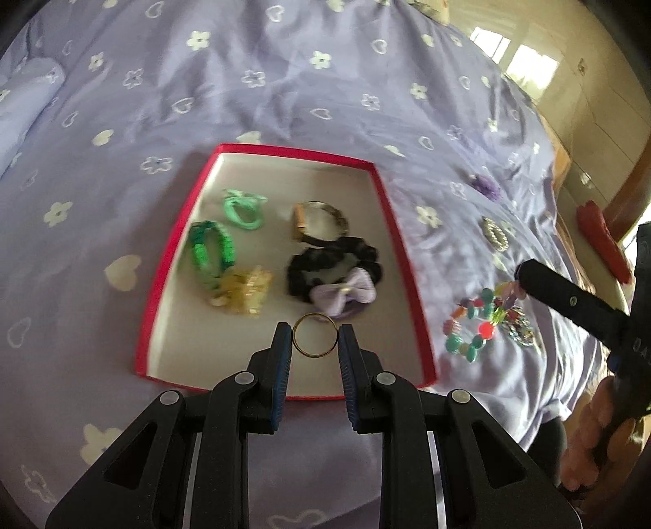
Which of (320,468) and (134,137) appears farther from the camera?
(134,137)

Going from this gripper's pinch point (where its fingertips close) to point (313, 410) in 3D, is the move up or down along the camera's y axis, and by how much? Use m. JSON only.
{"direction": "down", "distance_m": 0.056}

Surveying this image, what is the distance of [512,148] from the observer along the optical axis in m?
0.503

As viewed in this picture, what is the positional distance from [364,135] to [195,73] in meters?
0.324

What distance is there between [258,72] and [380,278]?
1.382ft

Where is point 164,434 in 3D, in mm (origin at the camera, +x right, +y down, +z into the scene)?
(-40, 44, 47)

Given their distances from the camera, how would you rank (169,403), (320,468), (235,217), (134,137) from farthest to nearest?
(134,137) > (235,217) > (320,468) > (169,403)

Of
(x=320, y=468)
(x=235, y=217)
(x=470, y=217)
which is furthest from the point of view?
(x=470, y=217)

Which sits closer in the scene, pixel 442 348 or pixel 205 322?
pixel 205 322

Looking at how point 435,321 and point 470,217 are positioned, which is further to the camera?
point 470,217

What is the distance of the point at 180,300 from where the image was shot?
18.3 centimetres

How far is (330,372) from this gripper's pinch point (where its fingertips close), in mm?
61

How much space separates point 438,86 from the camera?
16.64 inches

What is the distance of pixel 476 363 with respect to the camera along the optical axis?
19.8 cm

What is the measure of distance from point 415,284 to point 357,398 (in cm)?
15.3

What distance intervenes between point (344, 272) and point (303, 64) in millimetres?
418

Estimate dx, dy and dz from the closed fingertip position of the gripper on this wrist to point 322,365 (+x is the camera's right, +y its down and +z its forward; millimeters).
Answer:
(7, 37, 46)

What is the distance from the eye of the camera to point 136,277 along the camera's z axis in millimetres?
176

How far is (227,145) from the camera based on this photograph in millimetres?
283

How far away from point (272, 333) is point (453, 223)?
30.1cm

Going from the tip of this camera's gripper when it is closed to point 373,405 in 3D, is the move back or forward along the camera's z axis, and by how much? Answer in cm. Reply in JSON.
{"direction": "back", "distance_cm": 6.1}

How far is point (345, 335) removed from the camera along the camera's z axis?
0.346 feet

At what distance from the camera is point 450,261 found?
0.931 ft

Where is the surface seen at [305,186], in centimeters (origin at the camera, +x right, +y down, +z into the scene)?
(-1.0, -9.9, 29.5)

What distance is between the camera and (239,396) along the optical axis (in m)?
0.067

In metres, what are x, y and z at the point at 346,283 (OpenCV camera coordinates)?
(0.025, 0.012, 0.191)

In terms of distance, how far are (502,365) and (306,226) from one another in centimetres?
26.2
